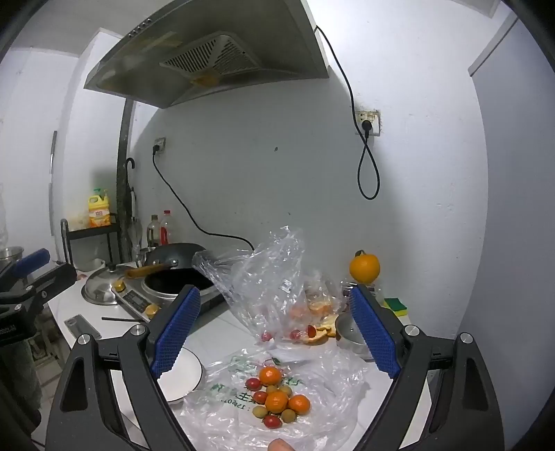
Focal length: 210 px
- The surface at (413, 226) is how far from the camera? (in cm)
- About 62.3 cm
- Depth estimate for the large orange seen at (364, 267), please. (in cm)
- About 57.4 cm
- Which is closer: the surface at (154, 288), the empty white plate seen at (182, 378)?
- The empty white plate seen at (182, 378)
- Which is nearest the camera out of the surface at (362, 92) and the surface at (202, 375)?
- The surface at (202, 375)
- Depth-wise, which is further back, the surface at (269, 325) or the surface at (431, 206)?
- The surface at (431, 206)
- Looking at this photo, what's the depth of the surface at (287, 108)? (in cm)
- About 72.8 cm
